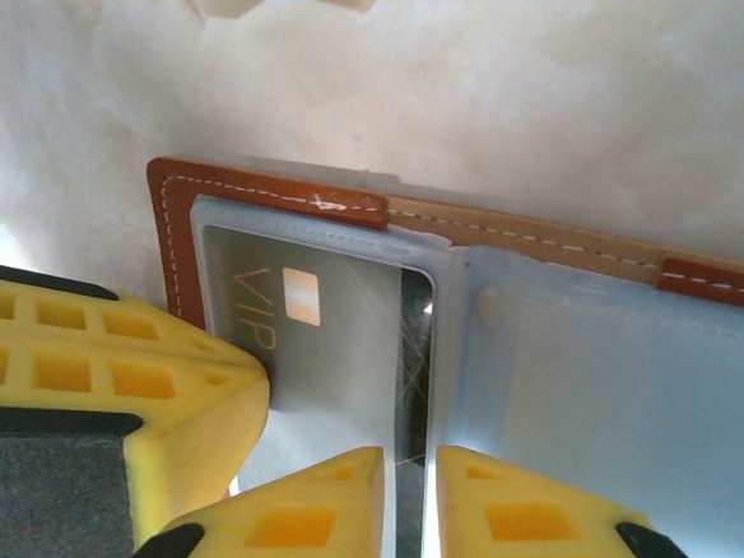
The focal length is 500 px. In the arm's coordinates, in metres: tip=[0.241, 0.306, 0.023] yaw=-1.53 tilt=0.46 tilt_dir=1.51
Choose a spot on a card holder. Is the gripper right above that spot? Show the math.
Card holder: at (638, 371)
Where the gripper would land: (420, 455)
Offset right in the image ≈ 0.035 m
Offset up in the image ≈ 0.026 m
Image right, in the arm's axes = (cos(yaw), sin(yaw)) = (cos(-1.53), sin(-1.53)) = (0.041, -0.999)
Image up, in the arm's axes = (-sin(yaw), cos(yaw)) = (0.999, 0.041)
Move = offset right × image right + offset up × image up = 0.035 × (0.041, -0.999) + 0.026 × (0.999, 0.041) = (0.027, -0.034) m
New position = tip + move = (0.241, 0.306) + (0.027, -0.034) = (0.268, 0.272) m
Distance to move = √(0.027² + (-0.034)²) = 0.043 m
Lined up (within 0.02 m)? 0.043 ≥ 0.02, so no
